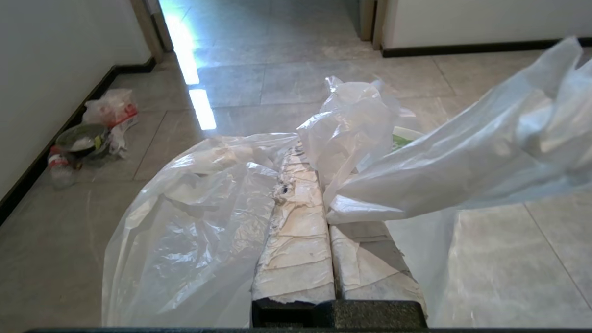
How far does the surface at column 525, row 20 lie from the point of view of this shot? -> 1.47 meters
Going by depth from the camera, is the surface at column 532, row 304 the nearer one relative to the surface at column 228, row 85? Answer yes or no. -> Yes
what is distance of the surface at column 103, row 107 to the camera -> 1.22 meters
